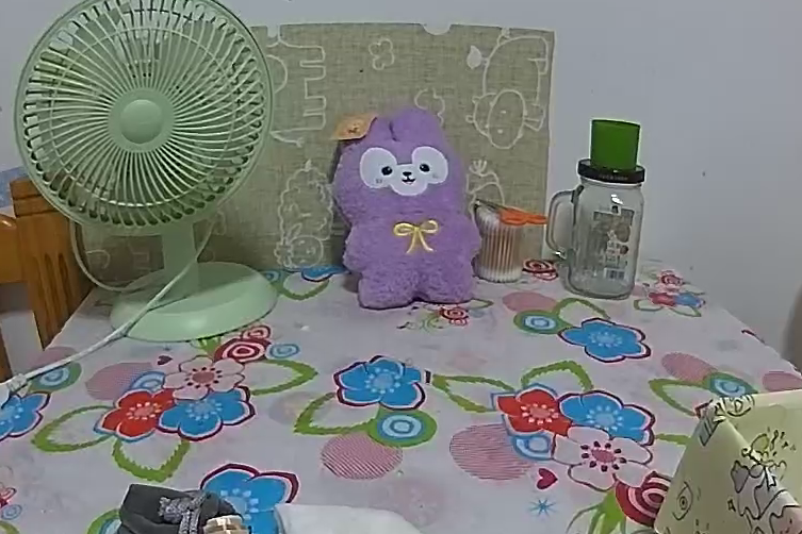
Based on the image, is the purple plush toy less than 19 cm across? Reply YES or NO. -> YES.
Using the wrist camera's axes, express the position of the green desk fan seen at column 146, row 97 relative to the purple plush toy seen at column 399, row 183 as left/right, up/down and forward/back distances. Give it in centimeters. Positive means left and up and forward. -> +19.6, +2.5, -19.0
